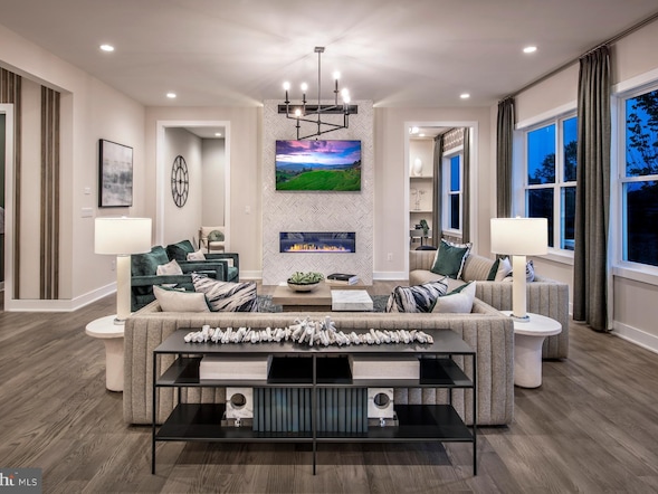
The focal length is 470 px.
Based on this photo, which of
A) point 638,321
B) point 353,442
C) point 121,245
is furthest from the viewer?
point 638,321

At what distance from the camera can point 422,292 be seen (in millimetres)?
2705

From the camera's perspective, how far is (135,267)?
4428 mm

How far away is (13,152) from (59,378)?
3299mm

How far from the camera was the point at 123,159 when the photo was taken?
6571 mm

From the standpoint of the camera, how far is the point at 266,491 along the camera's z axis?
1965 mm

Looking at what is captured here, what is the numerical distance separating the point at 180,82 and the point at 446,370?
16.9 feet

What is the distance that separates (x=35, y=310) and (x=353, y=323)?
4.57 meters

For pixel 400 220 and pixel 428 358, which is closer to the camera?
pixel 428 358

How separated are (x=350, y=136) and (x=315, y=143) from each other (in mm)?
543

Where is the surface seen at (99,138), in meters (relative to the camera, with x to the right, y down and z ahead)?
(-2.90, -1.38, 5.91)

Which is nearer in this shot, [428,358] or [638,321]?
[428,358]

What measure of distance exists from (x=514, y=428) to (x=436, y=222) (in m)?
7.59

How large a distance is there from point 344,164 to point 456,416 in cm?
525

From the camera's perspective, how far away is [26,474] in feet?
6.78

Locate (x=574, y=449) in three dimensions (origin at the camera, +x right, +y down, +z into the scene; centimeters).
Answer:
(120, 99, 234)

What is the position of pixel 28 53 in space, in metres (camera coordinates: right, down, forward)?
(-2.92, -1.88, 4.52)

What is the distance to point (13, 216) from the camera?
209 inches

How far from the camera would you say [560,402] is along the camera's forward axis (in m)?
2.92

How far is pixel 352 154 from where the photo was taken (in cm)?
713

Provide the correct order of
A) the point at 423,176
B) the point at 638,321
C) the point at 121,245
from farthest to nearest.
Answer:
1. the point at 423,176
2. the point at 638,321
3. the point at 121,245

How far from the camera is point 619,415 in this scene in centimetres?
275

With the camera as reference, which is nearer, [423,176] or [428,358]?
[428,358]
